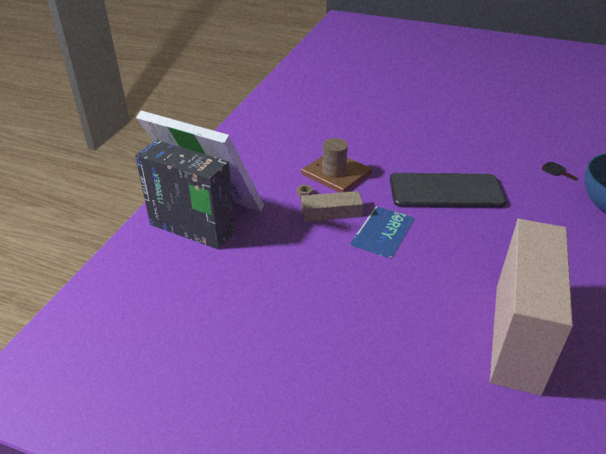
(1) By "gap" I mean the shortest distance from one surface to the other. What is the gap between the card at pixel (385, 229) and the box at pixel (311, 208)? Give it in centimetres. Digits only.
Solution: 0.6
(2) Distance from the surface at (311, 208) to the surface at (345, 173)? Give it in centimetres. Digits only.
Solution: 10.5
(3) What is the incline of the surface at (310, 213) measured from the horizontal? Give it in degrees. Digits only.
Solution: 89
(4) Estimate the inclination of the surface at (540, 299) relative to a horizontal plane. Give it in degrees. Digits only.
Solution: 0
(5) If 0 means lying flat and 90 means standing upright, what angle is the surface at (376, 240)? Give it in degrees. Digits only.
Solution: 0
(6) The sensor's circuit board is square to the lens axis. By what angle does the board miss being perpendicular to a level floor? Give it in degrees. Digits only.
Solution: 40
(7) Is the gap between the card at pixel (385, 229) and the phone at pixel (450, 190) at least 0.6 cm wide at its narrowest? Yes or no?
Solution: Yes.
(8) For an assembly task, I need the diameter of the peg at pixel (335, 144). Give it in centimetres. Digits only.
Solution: 3.3
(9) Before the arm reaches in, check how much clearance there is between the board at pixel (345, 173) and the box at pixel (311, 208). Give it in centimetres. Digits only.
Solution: 2.3
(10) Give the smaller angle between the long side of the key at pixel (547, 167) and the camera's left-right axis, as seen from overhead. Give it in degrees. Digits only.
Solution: 49
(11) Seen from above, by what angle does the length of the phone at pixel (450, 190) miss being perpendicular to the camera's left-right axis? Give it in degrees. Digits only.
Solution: 89
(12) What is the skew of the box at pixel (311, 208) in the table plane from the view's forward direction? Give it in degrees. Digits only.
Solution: 82
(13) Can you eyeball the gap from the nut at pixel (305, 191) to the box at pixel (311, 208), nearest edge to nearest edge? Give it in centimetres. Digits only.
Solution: 1.7
